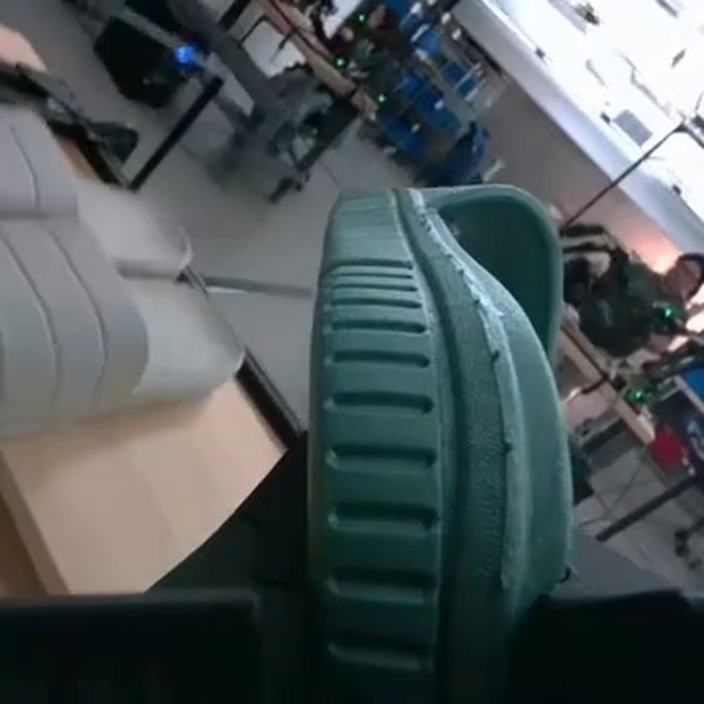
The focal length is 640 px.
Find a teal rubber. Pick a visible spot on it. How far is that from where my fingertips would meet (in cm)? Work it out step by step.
Where the fingertips would meet: at (387, 455), depth ≈ 10.9 cm
Teal rubber: at (439, 487), depth ≈ 6.3 cm
Ahead = object depth - fingertip depth = 6.3 - 10.9 = -4.6 cm
Right of the fingertips ≈ 0.1 cm
Down from the fingertips ≈ -0.4 cm
Distance = sqrt(ahead^2 + right^2 + down^2) = sqrt((-4.6)^2 + 0.1^2 + (-0.4)^2) = 4.6 cm
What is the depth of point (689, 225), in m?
3.831
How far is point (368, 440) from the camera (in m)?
0.066
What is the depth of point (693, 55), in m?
3.830
